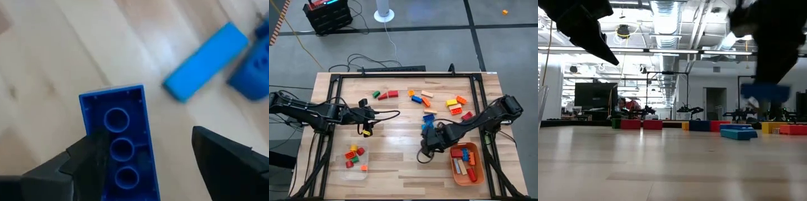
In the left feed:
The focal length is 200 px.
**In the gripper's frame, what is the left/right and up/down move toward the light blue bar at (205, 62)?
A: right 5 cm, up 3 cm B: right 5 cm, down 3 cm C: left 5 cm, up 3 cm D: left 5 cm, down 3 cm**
A

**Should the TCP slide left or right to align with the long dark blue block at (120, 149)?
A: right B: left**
B

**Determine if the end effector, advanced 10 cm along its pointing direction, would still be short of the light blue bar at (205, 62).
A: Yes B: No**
B

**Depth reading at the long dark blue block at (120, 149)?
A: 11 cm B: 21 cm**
A

